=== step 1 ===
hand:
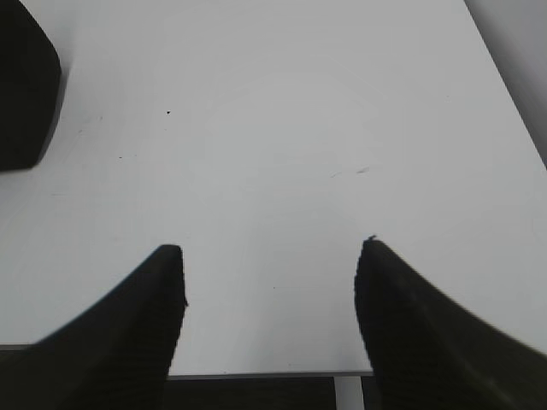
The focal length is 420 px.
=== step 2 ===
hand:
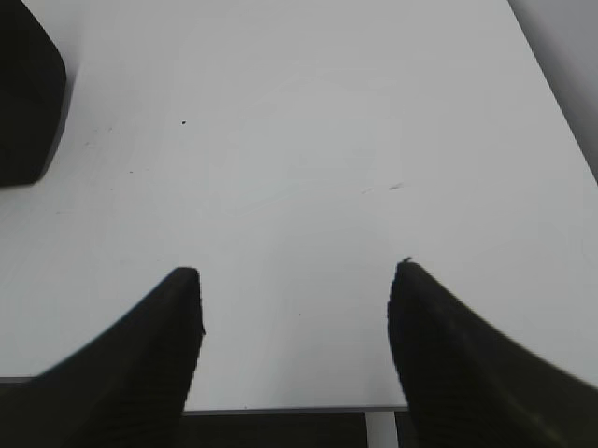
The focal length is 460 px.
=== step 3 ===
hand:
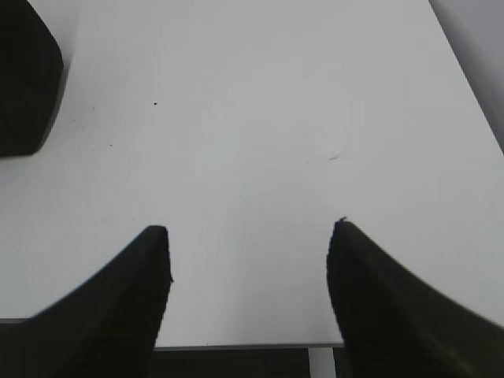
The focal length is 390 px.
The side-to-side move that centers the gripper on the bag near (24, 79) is 22.5 centimeters to the left.
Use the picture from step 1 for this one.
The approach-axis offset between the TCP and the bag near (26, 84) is 31.5 centimeters.
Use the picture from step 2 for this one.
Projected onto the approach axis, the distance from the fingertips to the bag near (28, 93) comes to 31.4 centimeters.
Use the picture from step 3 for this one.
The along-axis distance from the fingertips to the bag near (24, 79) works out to 30.9 centimeters.
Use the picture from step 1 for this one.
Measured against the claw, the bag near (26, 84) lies left.
